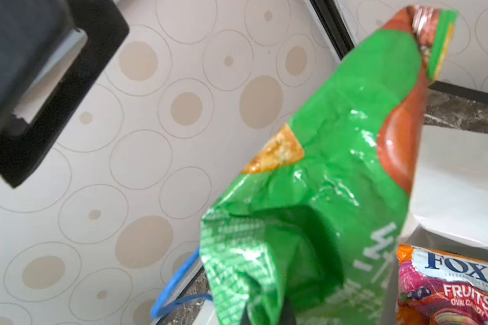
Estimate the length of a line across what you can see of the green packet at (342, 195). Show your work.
Physical span ≈ 4.7 cm
Opposite edges: (243, 170), (406, 212)
Span in pixels = √((406 − 243)² + (212 − 170)²) = 168 px
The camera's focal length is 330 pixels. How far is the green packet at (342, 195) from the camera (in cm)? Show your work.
Depth = focal length × physical span / span in pixels = 330 × 4.7 / 168 = 9.2 cm
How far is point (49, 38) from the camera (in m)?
0.06
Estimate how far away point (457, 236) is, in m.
0.36
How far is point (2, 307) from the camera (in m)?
0.51
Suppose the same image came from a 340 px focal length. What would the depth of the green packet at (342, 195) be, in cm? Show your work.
Depth = focal length × physical span / span in pixels = 340 × 4.7 / 168 = 9.5 cm
